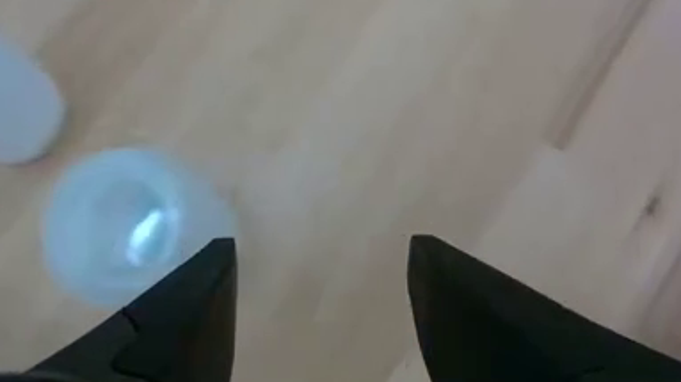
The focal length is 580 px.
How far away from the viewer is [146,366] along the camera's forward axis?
59 millimetres

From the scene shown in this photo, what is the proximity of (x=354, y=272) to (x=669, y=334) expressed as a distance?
224 millimetres

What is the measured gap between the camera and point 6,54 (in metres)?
0.136

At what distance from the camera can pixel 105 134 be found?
0.167 m

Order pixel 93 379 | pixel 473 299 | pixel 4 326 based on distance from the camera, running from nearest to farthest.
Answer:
pixel 93 379, pixel 473 299, pixel 4 326

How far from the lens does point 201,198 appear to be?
0.167 m

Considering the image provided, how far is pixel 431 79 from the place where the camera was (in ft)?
0.570

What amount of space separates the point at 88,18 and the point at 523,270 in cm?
24.5

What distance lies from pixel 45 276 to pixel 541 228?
24.6cm

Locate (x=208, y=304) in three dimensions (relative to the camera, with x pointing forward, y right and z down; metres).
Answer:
(0.078, -0.018, 0.016)

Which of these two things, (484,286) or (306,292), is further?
(306,292)

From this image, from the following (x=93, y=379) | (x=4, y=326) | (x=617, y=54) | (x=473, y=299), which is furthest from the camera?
(x=617, y=54)

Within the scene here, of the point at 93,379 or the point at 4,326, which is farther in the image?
the point at 4,326

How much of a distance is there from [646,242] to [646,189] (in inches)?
1.09

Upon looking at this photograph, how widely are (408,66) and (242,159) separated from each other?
2.22 inches

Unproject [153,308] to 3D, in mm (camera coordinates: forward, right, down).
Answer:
(74, -25, 15)

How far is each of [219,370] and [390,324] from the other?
0.087 metres

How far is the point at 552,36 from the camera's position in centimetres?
17.7

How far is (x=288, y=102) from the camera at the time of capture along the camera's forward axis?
0.561ft

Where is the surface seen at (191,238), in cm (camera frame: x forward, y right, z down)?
(16.5, -4.4, 1.4)

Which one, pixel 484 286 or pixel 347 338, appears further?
pixel 347 338

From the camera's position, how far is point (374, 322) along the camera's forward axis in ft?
0.545

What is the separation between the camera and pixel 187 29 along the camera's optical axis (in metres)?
0.171
